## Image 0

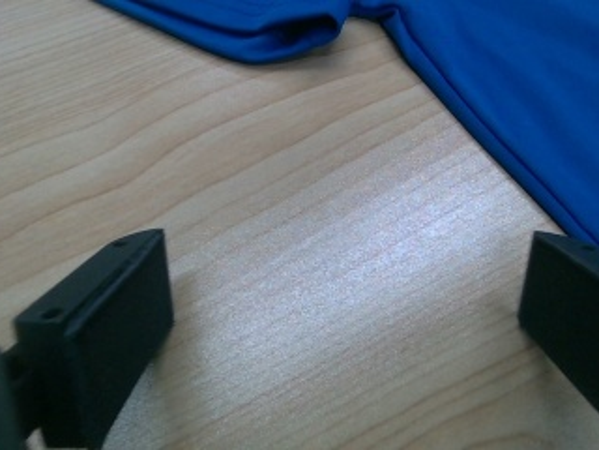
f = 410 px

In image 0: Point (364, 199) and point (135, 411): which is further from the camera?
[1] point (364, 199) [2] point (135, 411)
1
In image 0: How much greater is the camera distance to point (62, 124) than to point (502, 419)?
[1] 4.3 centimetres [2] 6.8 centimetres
1
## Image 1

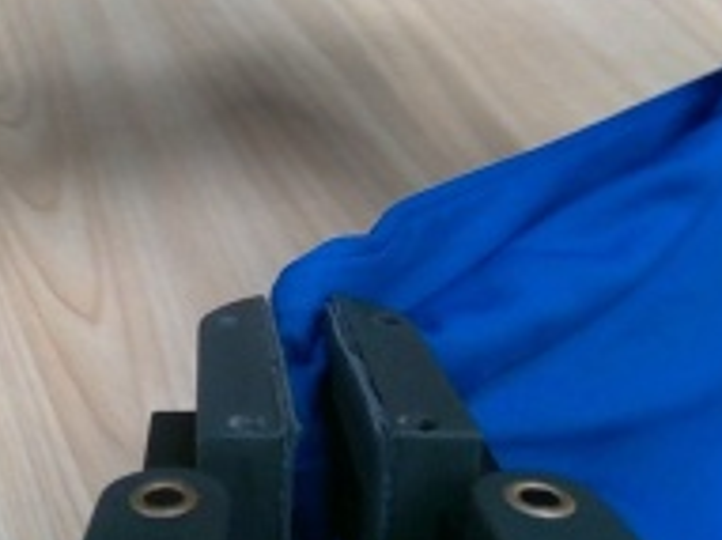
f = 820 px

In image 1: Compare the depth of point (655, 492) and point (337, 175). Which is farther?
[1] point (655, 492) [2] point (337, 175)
2
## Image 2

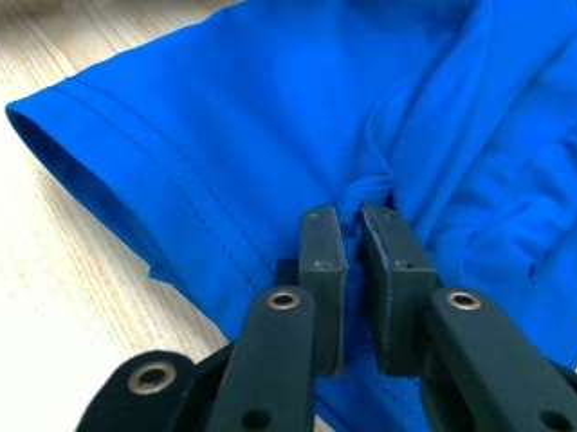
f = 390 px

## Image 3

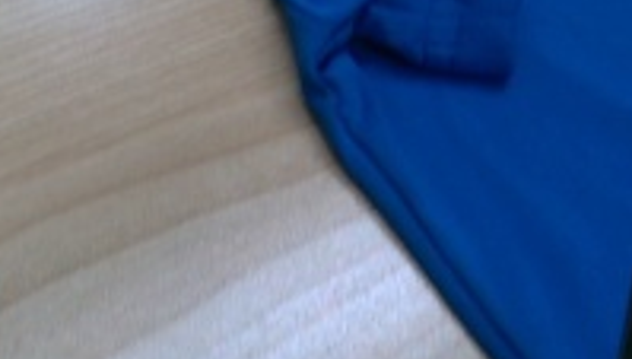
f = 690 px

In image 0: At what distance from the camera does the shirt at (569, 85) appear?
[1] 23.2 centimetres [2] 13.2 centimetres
2
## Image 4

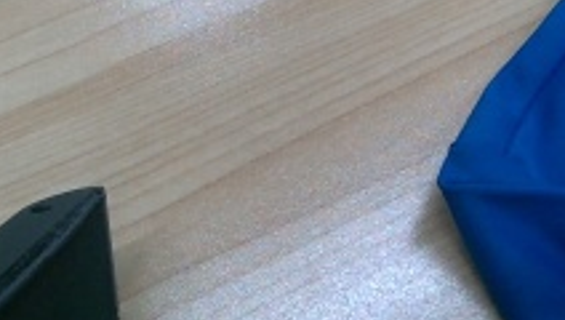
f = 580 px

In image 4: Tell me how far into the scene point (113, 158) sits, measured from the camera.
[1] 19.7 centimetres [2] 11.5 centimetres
2
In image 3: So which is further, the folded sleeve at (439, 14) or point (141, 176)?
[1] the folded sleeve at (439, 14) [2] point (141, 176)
1
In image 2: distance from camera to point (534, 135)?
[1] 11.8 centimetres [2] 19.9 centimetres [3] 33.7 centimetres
1
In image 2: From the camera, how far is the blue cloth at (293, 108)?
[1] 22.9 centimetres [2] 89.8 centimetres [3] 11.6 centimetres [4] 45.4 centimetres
3
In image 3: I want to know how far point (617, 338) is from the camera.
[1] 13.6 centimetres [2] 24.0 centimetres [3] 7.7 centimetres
1
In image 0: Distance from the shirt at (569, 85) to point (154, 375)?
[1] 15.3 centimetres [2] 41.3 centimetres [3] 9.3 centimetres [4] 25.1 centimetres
1
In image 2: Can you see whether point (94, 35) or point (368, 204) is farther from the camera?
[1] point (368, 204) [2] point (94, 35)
2
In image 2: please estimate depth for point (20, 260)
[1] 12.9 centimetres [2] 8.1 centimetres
1
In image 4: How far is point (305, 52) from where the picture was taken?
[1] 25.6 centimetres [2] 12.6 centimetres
2
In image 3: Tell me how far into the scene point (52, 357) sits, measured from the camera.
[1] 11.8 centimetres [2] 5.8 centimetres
1
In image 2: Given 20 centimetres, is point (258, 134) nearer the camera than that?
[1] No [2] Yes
2
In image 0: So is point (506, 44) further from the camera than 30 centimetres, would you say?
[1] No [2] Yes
1
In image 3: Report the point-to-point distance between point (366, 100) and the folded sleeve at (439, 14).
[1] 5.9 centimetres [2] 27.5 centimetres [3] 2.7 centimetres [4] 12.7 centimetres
3
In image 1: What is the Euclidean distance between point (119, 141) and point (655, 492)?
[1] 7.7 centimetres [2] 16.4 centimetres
2
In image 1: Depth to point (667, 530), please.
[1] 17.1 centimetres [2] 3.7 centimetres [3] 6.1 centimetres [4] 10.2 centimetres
1
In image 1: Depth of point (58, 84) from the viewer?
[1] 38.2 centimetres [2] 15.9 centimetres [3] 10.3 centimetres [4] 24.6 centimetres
4
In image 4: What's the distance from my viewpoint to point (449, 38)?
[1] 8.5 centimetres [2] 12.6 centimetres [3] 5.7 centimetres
2
